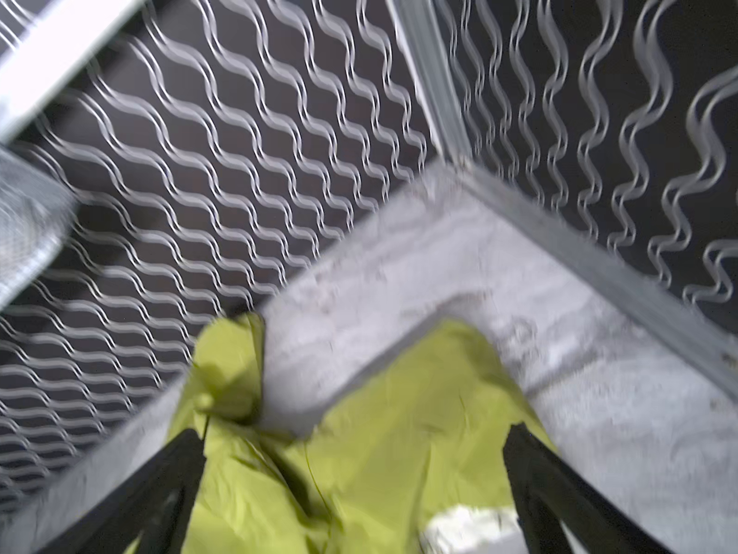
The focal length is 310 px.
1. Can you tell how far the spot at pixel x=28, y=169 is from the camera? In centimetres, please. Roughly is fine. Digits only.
30
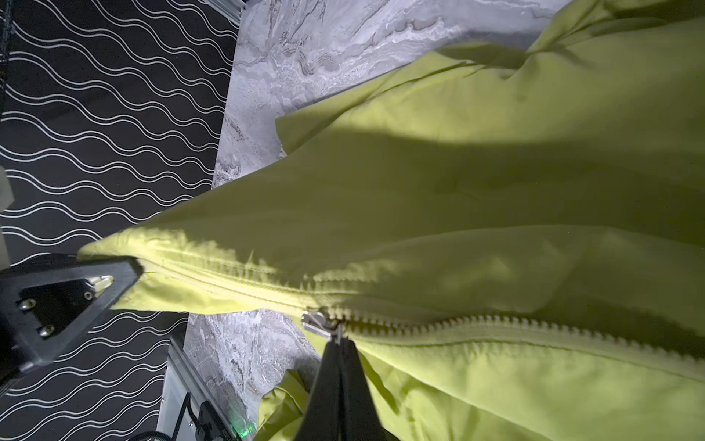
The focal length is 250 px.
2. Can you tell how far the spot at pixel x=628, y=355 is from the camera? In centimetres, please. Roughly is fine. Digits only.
8
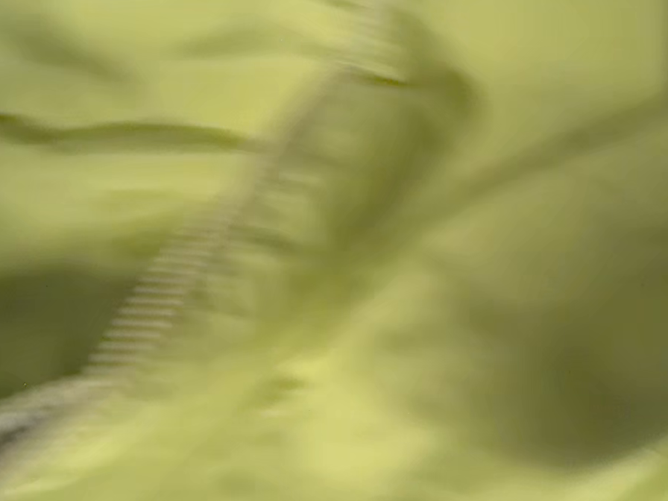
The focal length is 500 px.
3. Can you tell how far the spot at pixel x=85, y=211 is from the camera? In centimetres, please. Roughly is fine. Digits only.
26
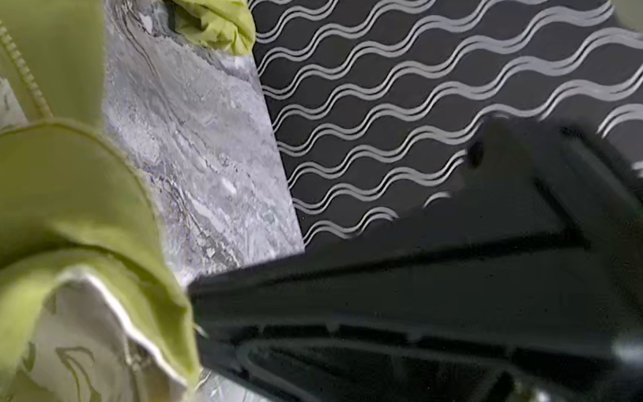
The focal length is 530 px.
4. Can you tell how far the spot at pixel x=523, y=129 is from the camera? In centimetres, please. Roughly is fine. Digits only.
15
